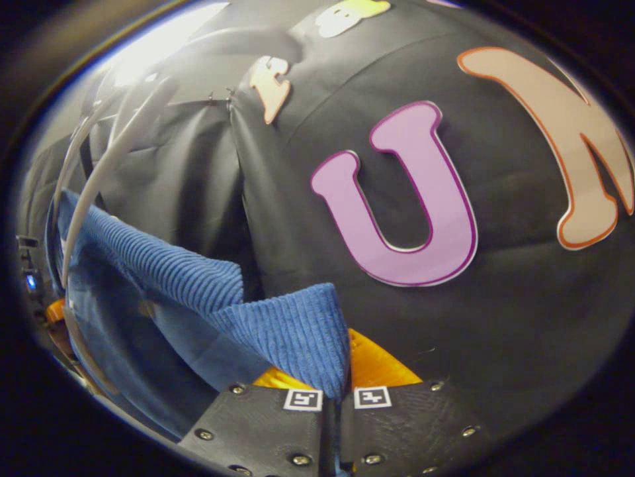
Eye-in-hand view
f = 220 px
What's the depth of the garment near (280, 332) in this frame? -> From where the picture was taken, the garment near (280, 332) is about 4.0 inches away.
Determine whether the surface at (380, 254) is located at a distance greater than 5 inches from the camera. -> yes
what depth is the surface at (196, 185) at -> By my estimate, the surface at (196, 185) is 23.1 inches from the camera.
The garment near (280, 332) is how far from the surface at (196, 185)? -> The surface at (196, 185) and the garment near (280, 332) are 26.0 inches apart.
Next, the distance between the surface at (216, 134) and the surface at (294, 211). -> The distance of the surface at (216, 134) from the surface at (294, 211) is about 22.9 inches.
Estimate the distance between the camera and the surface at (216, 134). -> The distance from the camera to the surface at (216, 134) is 27.2 inches.
